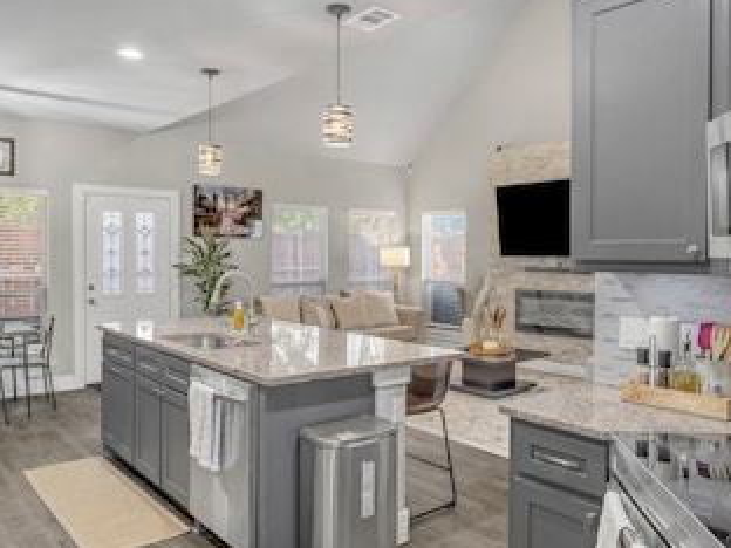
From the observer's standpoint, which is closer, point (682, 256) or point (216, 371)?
point (682, 256)

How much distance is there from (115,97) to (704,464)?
17.2 ft

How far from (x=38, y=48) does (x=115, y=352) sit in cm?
202

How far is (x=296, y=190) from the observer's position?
858 cm

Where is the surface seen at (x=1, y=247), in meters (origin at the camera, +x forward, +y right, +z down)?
(6.32, -3.42, -0.26)

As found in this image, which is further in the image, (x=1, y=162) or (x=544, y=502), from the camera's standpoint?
(x=1, y=162)

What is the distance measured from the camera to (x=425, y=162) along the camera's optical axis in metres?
9.36

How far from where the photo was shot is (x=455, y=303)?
8.93 metres

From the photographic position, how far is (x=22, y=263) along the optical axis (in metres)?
6.43

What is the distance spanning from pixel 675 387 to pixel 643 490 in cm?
68

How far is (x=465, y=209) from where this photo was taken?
28.8 ft

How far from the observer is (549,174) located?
7268 mm

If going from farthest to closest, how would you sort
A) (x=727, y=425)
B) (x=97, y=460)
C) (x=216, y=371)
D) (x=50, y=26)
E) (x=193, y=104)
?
(x=193, y=104)
(x=97, y=460)
(x=50, y=26)
(x=216, y=371)
(x=727, y=425)

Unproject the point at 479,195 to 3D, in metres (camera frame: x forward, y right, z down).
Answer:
(8.54, 1.53, -1.04)

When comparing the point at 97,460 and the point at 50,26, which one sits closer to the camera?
the point at 50,26

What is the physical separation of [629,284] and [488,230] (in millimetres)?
5808

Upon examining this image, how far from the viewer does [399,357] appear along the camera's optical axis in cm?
316

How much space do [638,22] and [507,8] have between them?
5.33 metres

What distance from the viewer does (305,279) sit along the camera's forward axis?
8.76 meters

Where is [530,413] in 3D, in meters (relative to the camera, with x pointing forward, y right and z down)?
(2.04, 0.53, 0.44)

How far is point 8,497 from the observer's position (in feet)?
12.8

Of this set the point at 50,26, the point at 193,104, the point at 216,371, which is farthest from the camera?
the point at 193,104

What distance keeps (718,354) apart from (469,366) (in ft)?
15.4
